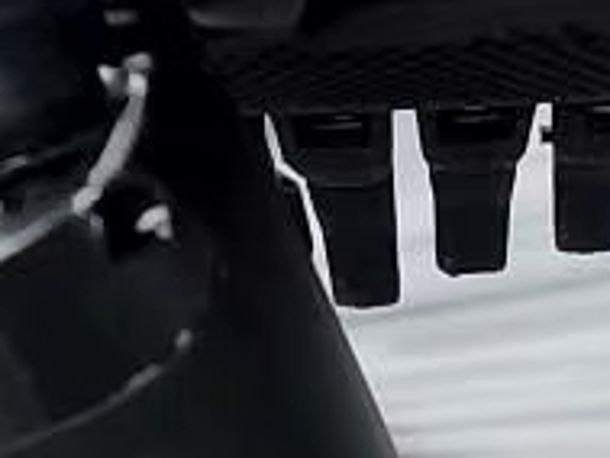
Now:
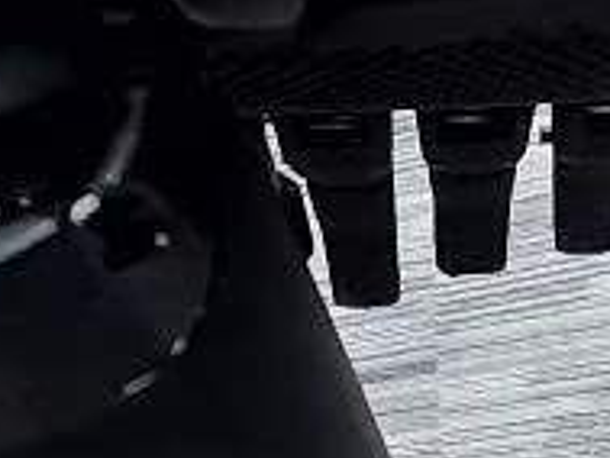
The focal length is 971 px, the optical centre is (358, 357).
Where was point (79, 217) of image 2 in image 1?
on the gripper
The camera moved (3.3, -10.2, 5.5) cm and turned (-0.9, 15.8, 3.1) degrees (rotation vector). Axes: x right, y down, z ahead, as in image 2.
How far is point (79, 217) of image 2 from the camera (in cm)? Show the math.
Same point in image 1: it moves with the camera, so can't triangulate
Depth ≈ 6.0 cm
